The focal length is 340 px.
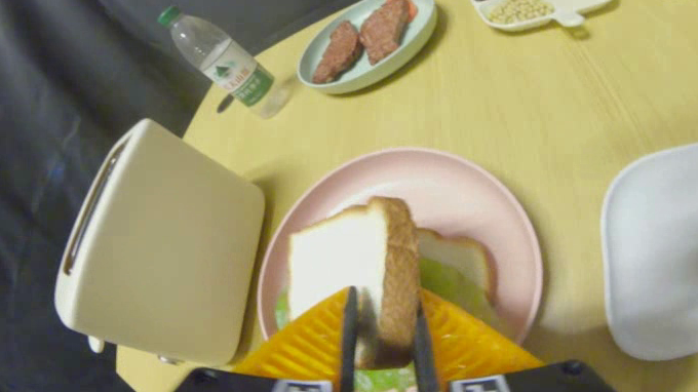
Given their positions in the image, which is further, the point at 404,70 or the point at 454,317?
the point at 404,70

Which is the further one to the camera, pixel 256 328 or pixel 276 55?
pixel 276 55

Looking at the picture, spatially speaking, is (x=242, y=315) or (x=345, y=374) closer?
(x=345, y=374)

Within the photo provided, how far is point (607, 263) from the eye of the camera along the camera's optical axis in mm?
150

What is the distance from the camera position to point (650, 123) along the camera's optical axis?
16.6 cm

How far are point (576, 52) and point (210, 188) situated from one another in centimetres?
36.3

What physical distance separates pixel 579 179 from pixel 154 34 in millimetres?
939

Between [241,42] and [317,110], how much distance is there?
49.0 cm

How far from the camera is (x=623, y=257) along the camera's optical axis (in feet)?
0.475

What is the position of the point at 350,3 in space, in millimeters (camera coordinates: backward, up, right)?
(-603, 464, -7)

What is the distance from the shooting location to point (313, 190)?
279mm

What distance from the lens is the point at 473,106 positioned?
0.269 m

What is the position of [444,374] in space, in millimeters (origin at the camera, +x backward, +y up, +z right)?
(-82, -60, 26)

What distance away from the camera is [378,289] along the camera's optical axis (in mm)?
128

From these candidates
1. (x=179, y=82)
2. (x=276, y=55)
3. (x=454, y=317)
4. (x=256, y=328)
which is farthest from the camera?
(x=179, y=82)

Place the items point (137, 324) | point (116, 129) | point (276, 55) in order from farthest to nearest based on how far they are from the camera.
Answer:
point (116, 129), point (276, 55), point (137, 324)

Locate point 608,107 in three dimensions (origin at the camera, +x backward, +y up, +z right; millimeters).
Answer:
(-193, 73, 198)

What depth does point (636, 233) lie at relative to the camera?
14.4cm

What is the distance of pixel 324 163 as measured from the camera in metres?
0.338

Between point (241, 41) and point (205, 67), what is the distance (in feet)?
1.335

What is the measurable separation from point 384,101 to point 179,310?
29.9cm

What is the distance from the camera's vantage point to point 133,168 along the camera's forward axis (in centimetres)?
22.4

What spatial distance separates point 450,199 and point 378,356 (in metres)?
0.142
